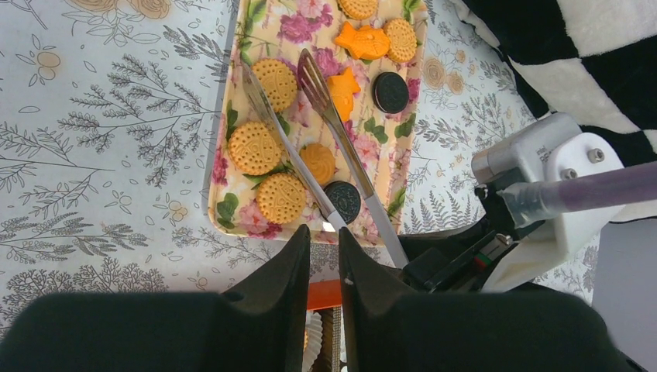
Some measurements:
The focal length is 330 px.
The TCP must translate sideways to align with the floral tray near (233, 208), by 0.09m to the left.
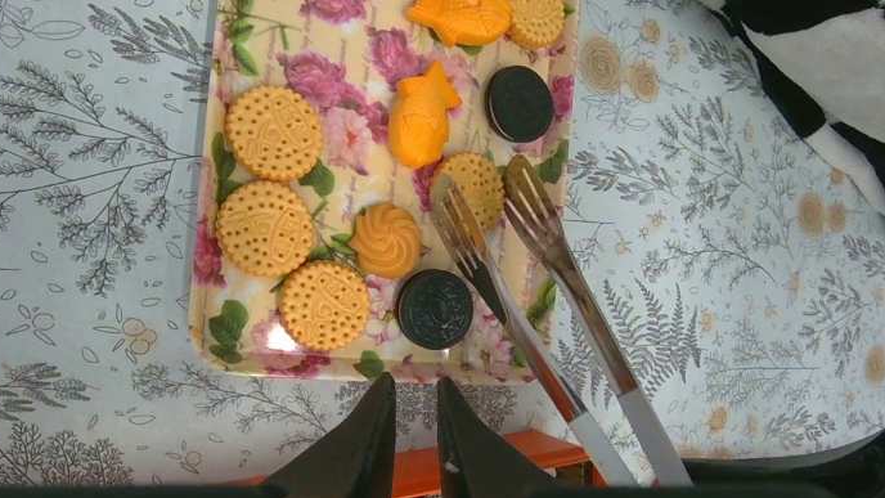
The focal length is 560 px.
The TCP must translate sideways to align with the tray near (206, 193), by 0.10m to the left.
